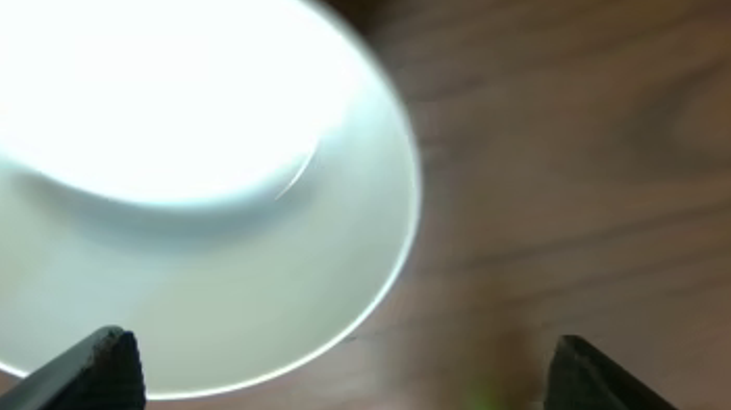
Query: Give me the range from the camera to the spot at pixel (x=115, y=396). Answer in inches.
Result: 3.8
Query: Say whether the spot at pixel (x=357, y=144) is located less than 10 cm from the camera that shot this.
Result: no
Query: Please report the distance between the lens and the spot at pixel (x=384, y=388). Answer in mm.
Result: 264
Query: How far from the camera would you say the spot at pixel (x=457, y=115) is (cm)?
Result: 19.4
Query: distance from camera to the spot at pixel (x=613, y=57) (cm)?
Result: 19.0
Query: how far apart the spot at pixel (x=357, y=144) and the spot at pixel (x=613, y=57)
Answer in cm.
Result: 7.7
